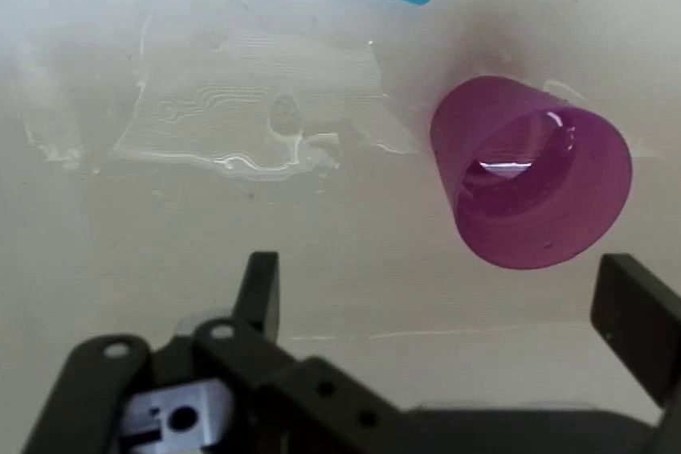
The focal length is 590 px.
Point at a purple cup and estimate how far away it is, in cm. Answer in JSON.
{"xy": [534, 165], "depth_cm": 31.0}
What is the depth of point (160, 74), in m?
0.289
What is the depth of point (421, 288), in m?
0.366
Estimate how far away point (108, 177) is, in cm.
31.4
